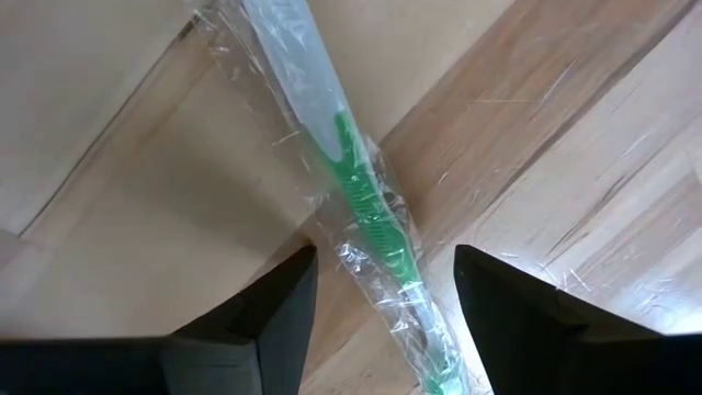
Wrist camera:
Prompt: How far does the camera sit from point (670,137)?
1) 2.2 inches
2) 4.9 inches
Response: 2

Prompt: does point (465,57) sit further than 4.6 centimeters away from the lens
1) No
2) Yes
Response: 2

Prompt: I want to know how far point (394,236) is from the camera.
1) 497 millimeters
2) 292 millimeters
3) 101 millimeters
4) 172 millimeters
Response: 3

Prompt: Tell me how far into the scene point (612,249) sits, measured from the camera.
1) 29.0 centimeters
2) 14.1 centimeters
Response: 2

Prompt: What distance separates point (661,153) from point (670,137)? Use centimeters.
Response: 0.6 centimeters

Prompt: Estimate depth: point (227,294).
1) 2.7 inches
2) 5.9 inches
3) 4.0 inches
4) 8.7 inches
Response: 3

